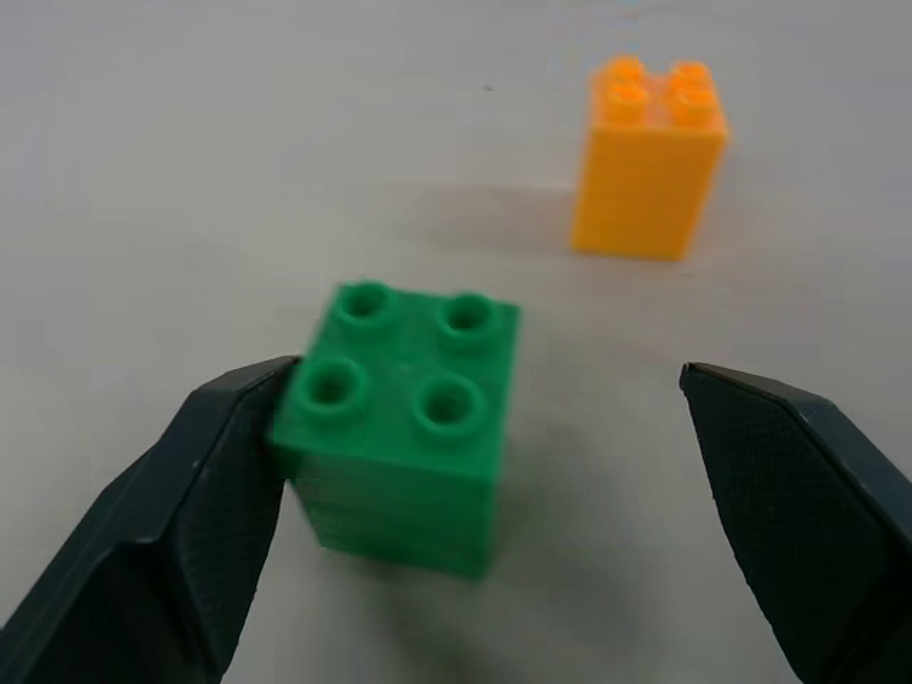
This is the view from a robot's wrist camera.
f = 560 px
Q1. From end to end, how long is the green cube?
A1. about 47 mm

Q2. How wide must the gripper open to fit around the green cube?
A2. about 33 mm

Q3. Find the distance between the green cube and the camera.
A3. about 79 mm

